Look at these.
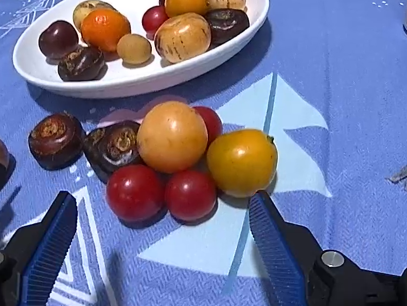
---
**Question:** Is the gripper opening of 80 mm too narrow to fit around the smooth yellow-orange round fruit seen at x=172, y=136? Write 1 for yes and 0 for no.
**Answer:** 0

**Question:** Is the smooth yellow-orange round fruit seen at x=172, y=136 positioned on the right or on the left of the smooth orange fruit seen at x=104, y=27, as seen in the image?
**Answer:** right

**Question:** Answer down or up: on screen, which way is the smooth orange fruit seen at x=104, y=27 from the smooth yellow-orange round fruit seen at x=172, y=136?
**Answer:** up

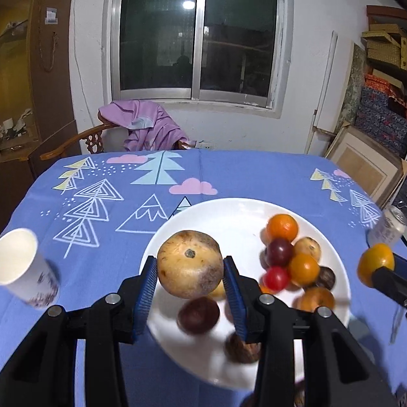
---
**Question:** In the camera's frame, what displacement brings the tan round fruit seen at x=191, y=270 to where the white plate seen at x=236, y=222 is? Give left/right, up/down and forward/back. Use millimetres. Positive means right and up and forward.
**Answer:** [68, 18, 180]

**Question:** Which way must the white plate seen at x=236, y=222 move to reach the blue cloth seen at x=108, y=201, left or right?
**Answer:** left

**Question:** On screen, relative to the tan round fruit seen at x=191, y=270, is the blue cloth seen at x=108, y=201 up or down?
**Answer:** up

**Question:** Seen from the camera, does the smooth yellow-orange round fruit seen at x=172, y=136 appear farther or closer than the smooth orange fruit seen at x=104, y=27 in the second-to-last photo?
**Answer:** closer

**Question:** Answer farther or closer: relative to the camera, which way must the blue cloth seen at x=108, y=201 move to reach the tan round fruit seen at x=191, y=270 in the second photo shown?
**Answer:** closer

